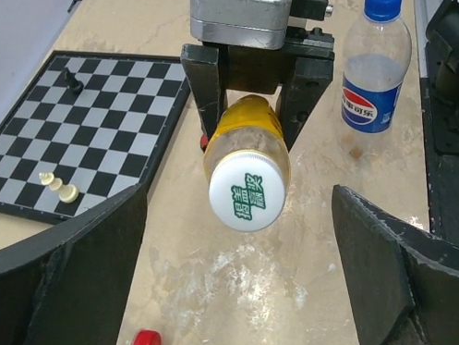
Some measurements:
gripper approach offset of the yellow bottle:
6mm
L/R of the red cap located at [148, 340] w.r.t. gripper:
left
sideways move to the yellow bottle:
4mm right
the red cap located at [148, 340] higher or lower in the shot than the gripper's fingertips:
lower
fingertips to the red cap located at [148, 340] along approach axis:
7mm
